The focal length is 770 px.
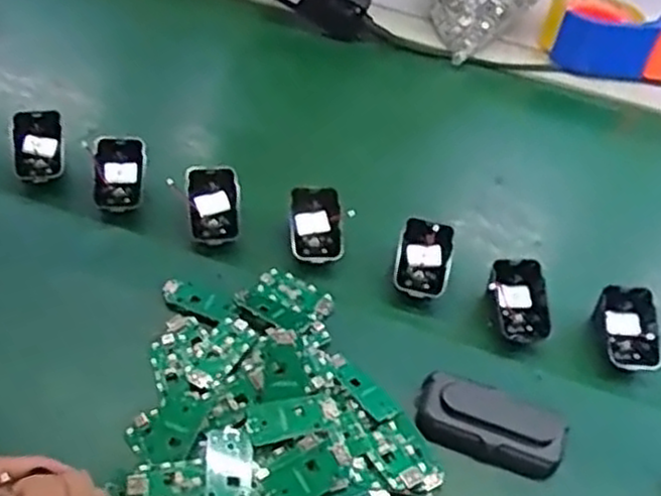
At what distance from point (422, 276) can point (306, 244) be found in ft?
0.336

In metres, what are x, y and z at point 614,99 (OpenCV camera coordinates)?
(0.329, -0.172, 0.916)

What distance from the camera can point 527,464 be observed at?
554 millimetres

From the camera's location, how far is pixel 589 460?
22.10 inches

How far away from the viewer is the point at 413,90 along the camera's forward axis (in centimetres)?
90.5

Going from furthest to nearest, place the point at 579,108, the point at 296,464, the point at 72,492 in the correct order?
the point at 579,108, the point at 296,464, the point at 72,492

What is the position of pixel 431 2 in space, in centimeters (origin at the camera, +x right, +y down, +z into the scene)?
(11.7, -28.5, 91.0)

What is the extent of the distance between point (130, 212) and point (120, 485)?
252 mm

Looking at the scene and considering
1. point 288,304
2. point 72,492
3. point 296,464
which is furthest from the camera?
point 288,304

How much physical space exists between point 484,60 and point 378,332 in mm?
419

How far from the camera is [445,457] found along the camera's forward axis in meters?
0.551

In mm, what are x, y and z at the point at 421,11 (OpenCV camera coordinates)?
(108, -281, 929)

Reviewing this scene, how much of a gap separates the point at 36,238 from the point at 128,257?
0.093 meters

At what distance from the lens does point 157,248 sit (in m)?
0.651

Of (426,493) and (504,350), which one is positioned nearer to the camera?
(426,493)

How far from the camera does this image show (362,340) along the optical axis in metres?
0.612

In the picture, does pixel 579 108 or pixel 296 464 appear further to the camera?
pixel 579 108

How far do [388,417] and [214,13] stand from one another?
1.919ft

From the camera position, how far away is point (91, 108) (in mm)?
1027

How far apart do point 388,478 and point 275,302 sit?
0.169 metres

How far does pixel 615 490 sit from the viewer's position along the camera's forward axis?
1.820ft

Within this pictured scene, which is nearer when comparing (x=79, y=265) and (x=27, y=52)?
(x=79, y=265)

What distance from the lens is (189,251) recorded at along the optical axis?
2.130 ft
